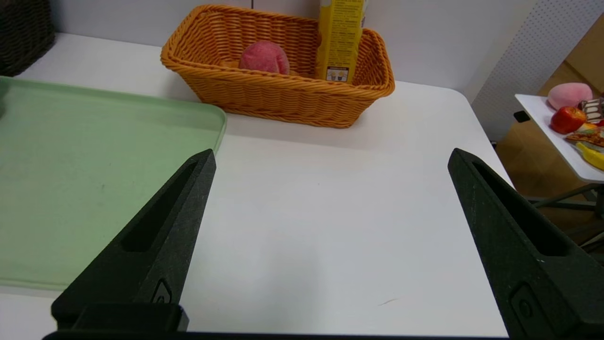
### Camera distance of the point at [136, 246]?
0.081 meters

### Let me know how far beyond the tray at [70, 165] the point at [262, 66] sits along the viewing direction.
0.071 meters

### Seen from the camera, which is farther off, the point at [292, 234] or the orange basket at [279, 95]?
the orange basket at [279, 95]

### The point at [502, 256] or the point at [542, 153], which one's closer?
the point at [502, 256]

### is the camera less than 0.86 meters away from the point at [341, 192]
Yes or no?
yes

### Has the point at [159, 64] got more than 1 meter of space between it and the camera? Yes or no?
no

